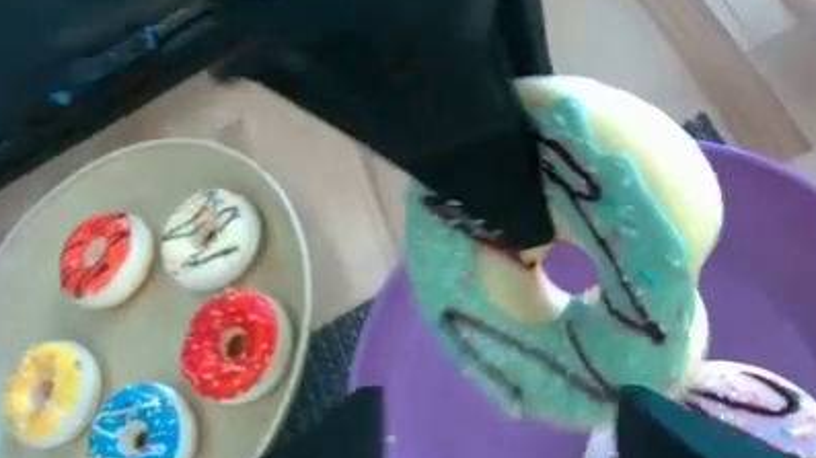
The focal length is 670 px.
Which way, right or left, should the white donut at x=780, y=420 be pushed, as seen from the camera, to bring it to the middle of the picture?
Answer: left
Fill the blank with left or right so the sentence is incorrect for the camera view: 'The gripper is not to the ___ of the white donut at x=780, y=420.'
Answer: left
